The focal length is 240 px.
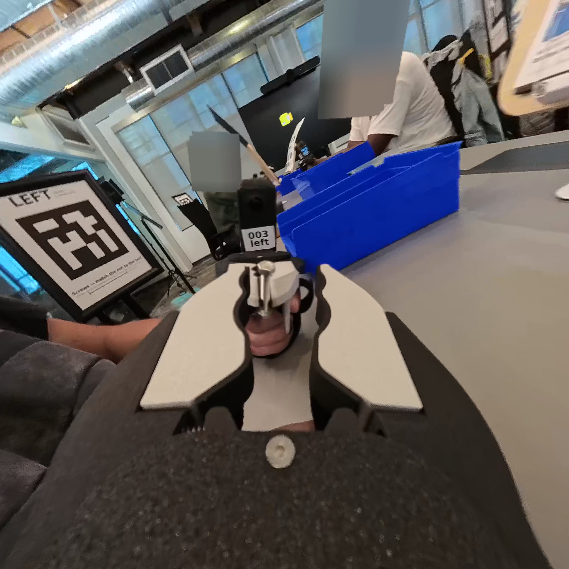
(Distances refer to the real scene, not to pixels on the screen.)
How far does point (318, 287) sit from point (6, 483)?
255mm

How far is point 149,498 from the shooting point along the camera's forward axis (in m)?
0.04

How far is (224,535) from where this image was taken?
3.9 centimetres

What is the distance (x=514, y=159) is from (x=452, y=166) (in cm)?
23.5

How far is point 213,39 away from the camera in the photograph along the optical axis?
348.7 centimetres

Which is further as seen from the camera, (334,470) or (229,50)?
(229,50)

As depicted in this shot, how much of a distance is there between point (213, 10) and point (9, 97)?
9.605 ft

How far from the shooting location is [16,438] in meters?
0.20

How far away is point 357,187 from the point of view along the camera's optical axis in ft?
1.80

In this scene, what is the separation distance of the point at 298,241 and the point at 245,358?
0.32m

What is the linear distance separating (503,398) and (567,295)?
0.12m

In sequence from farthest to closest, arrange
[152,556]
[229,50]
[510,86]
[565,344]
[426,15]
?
1. [426,15]
2. [229,50]
3. [510,86]
4. [565,344]
5. [152,556]

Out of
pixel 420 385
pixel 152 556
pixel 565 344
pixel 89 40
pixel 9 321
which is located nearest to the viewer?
pixel 152 556

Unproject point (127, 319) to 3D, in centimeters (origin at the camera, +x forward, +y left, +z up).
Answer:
(322.1, 212.1, -47.9)

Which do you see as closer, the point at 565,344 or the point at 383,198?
the point at 565,344

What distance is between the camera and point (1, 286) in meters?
3.10

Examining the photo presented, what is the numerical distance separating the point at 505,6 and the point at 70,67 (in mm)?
3678

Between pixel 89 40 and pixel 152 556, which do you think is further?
pixel 89 40

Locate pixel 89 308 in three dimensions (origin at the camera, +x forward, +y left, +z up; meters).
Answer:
(0.549, 0.449, -0.056)

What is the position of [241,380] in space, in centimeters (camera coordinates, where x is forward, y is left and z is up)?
(7.0, 1.3, -2.8)

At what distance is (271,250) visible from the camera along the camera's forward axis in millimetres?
294

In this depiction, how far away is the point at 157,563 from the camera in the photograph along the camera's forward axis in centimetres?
3.6

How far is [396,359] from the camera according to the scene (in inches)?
2.89
